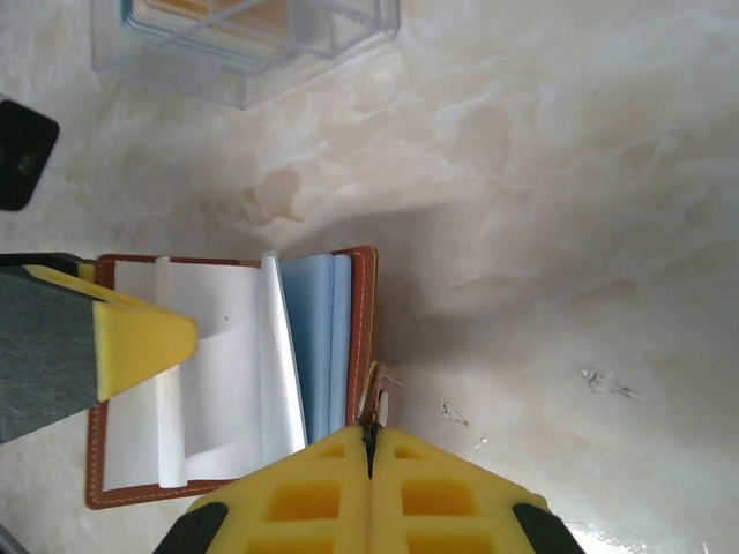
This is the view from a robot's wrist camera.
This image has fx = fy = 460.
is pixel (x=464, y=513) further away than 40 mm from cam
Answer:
Yes
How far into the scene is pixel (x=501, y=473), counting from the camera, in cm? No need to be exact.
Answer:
About 15 cm
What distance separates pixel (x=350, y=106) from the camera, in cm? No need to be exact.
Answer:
About 19 cm
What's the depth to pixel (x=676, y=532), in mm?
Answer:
About 123 mm
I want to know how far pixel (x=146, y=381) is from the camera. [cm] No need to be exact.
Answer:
About 18 cm
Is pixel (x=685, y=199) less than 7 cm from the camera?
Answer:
No
